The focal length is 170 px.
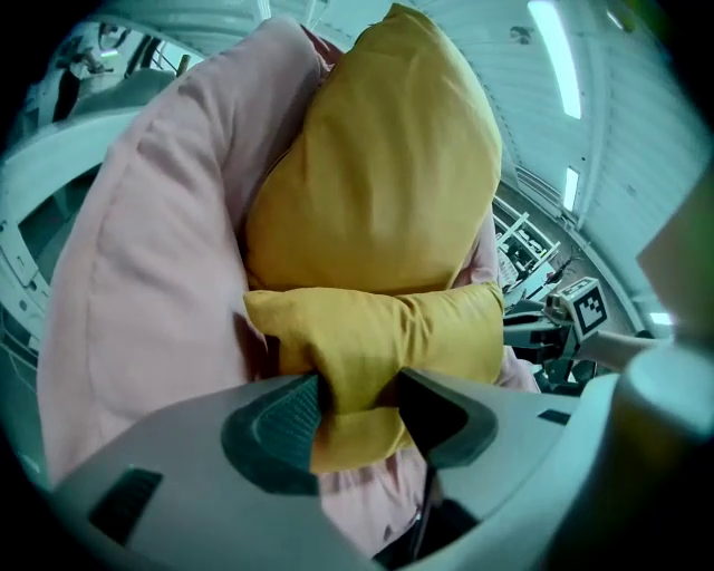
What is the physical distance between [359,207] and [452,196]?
13.0cm

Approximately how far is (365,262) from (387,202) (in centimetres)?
6.8

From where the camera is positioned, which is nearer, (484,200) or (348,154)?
(348,154)

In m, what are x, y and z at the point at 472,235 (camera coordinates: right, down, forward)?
(0.196, -0.092, 0.245)

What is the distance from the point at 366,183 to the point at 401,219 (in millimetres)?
54

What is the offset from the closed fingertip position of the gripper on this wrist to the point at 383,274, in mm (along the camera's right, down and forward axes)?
(24, -72, 91)

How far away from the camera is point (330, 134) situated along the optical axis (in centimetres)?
11.8

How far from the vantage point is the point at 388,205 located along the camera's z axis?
16.1 centimetres

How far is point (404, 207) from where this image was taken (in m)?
0.168

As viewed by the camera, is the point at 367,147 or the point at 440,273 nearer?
the point at 367,147

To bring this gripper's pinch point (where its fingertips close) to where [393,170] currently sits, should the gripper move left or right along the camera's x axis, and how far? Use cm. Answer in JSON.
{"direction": "right", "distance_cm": 2.8}

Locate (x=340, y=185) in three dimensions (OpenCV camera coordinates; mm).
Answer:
(-15, -98, 142)

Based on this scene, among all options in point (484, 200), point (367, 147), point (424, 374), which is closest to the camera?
point (424, 374)

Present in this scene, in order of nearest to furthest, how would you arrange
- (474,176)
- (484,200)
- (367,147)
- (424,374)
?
(424,374) < (367,147) < (474,176) < (484,200)

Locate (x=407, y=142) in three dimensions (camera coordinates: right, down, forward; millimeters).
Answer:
(50, -146, 130)

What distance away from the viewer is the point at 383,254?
0.607 ft

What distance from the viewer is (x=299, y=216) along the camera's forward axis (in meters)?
0.148

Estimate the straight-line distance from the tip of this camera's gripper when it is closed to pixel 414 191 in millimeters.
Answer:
178

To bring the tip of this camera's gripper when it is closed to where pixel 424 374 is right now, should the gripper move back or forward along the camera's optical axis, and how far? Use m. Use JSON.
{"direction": "back", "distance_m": 0.026}

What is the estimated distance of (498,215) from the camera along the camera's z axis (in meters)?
3.238

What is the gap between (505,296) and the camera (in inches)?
117.25

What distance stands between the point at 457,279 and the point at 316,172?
0.382m

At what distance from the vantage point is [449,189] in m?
0.176

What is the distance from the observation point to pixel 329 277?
0.181 m

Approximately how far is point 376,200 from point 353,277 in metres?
0.086

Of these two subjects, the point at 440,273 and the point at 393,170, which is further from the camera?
the point at 440,273

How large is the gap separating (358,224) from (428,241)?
0.325 feet
